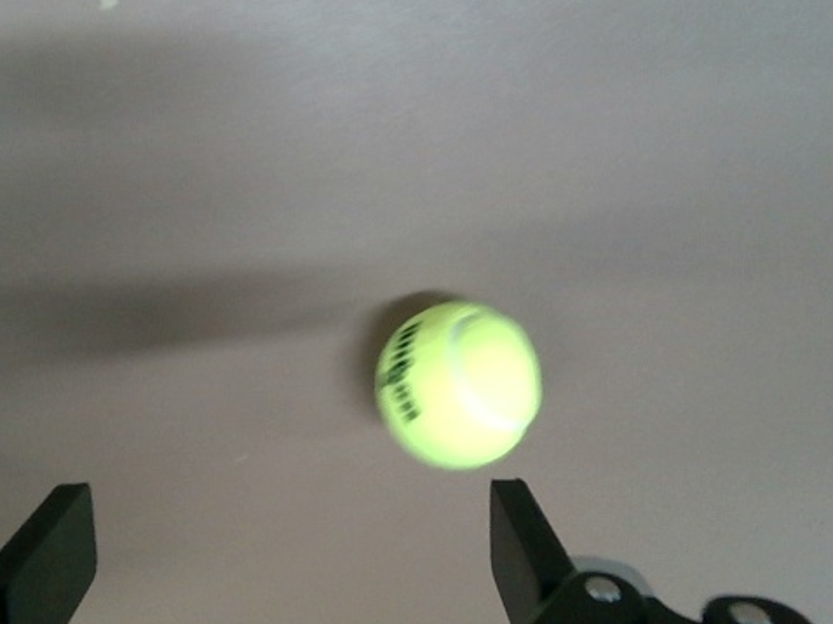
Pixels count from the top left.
**How far is the yellow-green tennis ball located at x=459, y=377 displaced sideways from the gripper fingers (inches)? No need to be exact.**
Something like 2 inches to the right.

**Along the gripper's pointing direction, how far is the fingertip plane from the yellow-green tennis ball located at x=459, y=377 (inches)? No need to be exact.**
Around 4 inches to go.

